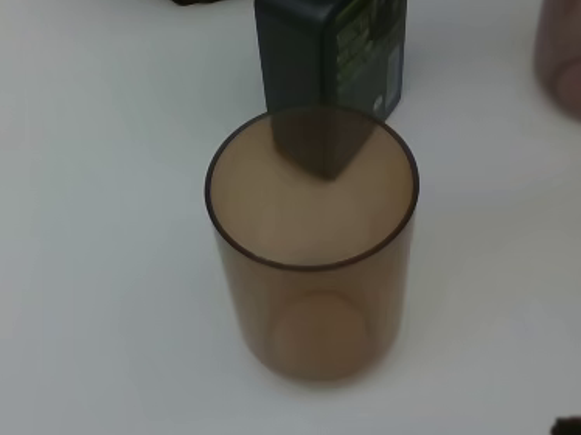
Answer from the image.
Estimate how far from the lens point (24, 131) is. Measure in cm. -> roughly 47.4 cm
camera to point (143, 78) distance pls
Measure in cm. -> roughly 49.0 cm
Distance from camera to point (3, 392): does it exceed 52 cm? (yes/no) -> no
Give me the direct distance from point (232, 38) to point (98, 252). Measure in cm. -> roughly 14.6 cm
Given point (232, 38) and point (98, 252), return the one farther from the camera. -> point (232, 38)
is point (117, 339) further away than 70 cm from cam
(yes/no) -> no
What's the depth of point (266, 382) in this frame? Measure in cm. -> roughly 38.4 cm
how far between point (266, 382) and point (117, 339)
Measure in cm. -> roughly 6.8 cm
